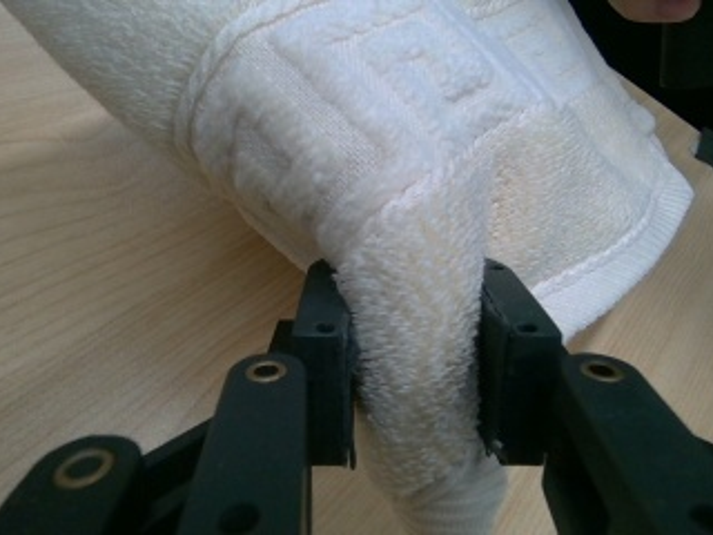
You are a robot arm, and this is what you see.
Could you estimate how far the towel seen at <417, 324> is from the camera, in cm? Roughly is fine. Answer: Around 8cm
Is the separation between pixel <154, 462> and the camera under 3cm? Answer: No
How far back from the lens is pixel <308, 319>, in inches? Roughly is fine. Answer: Around 3in
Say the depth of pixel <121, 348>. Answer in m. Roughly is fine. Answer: Around 0.14m
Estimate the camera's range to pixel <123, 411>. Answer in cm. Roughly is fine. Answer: Around 13cm
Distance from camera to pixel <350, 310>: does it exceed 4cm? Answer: Yes
